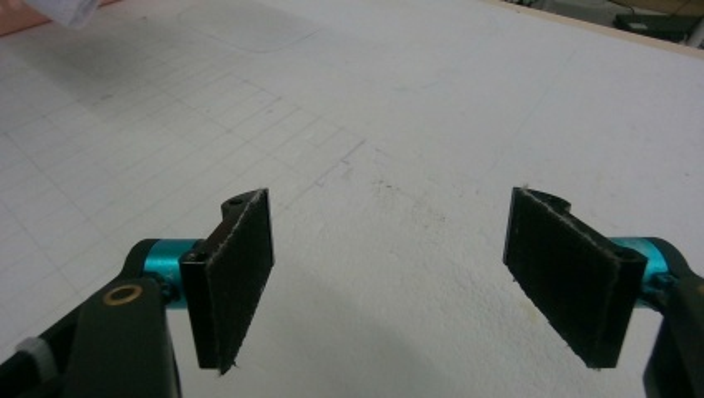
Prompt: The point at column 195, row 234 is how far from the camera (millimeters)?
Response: 185 mm

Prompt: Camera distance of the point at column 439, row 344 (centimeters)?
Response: 14.8 cm

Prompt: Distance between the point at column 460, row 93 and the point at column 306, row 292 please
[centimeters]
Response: 19.1 cm

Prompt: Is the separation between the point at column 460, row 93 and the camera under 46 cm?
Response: yes

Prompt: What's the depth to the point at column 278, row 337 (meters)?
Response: 0.150 m

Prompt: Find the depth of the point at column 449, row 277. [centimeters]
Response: 16.8 cm

